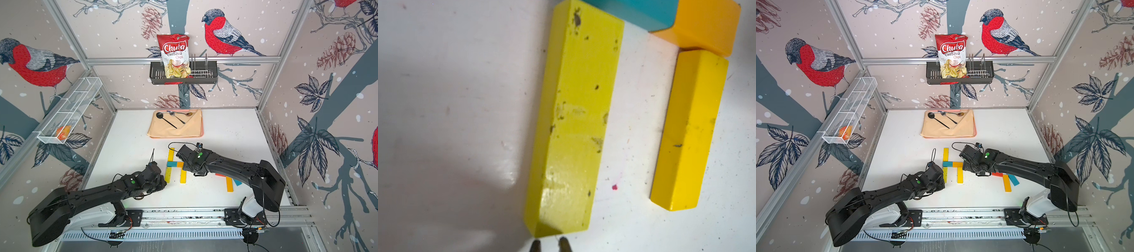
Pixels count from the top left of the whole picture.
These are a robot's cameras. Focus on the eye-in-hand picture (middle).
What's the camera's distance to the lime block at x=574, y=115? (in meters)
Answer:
Depth: 0.085 meters.
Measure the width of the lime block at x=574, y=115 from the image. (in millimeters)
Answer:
About 30 millimeters, judging by the image.
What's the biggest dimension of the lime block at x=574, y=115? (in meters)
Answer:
About 0.087 meters.
